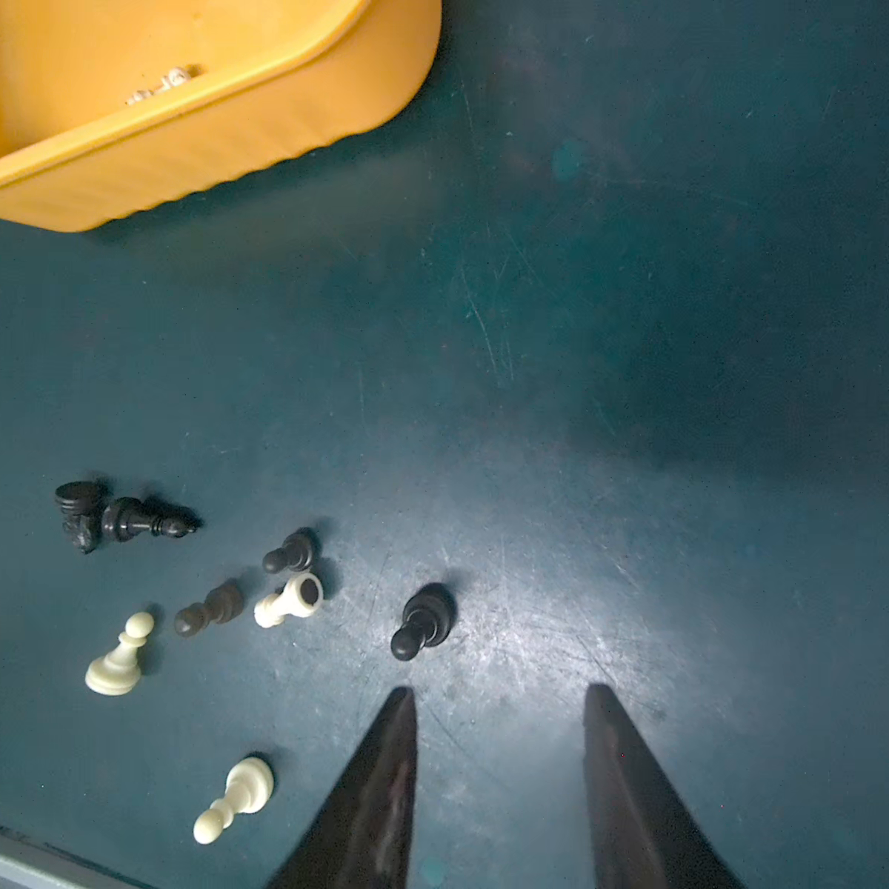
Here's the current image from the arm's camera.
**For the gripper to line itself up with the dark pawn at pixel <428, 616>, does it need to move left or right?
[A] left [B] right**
A

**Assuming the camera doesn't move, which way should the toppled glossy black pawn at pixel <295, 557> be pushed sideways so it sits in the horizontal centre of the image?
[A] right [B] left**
A

